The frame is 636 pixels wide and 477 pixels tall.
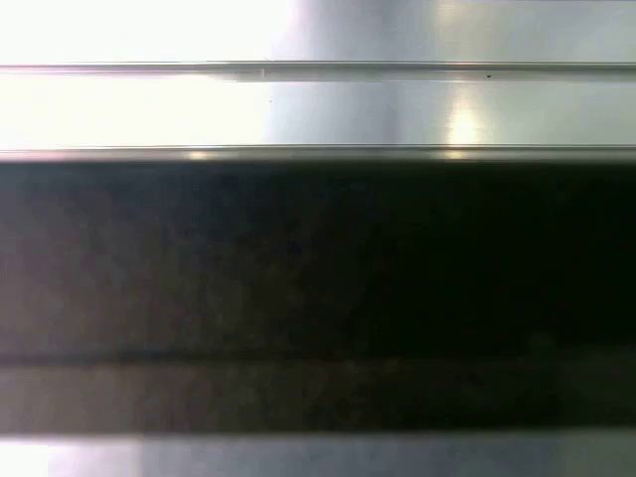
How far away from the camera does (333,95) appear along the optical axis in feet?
0.64

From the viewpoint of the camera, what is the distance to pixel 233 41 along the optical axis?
7.46 inches

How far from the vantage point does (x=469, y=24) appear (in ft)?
0.63

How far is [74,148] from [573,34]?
0.25 metres

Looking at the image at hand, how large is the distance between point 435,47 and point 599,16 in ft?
0.27

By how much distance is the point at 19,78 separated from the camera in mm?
189

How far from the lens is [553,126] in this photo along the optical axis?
0.20 meters

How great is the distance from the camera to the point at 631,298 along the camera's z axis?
14.7cm

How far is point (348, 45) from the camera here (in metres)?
0.19

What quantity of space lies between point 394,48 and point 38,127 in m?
0.18

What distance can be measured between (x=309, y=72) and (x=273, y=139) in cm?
3.7

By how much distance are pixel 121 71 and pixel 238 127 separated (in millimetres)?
62

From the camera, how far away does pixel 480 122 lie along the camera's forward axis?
0.648 feet

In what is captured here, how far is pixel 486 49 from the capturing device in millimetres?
192

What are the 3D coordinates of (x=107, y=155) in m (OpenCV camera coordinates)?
(-0.104, -0.043, 0.193)

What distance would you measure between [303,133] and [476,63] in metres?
0.09

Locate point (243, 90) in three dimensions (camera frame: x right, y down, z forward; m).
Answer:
(-0.036, -0.075, 0.193)

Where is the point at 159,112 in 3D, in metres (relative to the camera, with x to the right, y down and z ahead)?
(-0.078, -0.064, 0.192)
